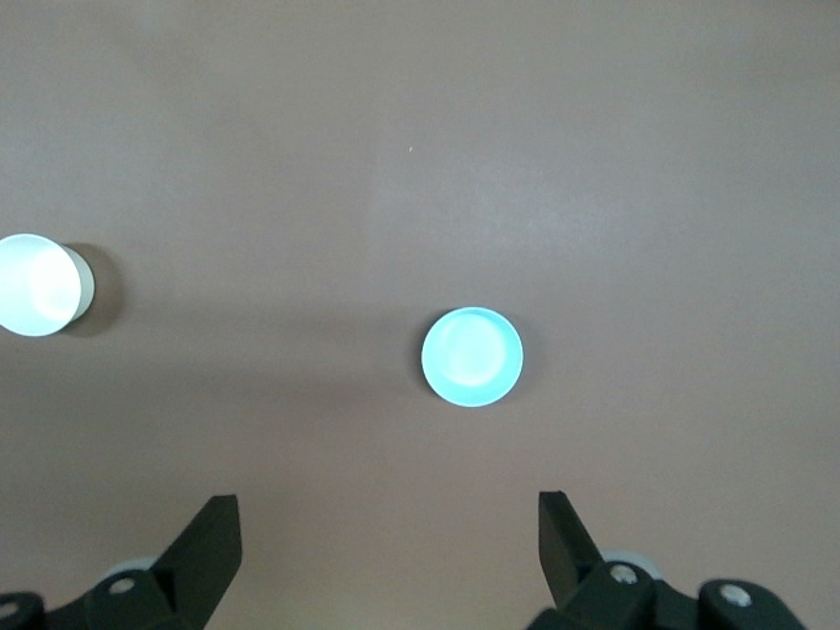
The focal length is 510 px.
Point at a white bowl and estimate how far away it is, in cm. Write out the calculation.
Position in the image: (41, 285)
Endpoints: (47, 239), (47, 335)
Span in pixels = 335 - 239 = 96 px
Physical span ~ 11.4 cm
Depth = focal length * physical span / span in pixels = 510 * 11.4 / 96 = 60.6 cm
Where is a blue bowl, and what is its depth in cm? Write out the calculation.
Position in the image: (471, 356)
Endpoints: (420, 357), (523, 357)
Span in pixels = 523 - 420 = 103 px
Physical span ~ 12.3 cm
Depth = focal length * physical span / span in pixels = 510 * 12.3 / 103 = 60.9 cm
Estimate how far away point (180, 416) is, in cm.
65.7
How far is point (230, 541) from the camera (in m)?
0.143
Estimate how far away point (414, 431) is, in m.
0.654
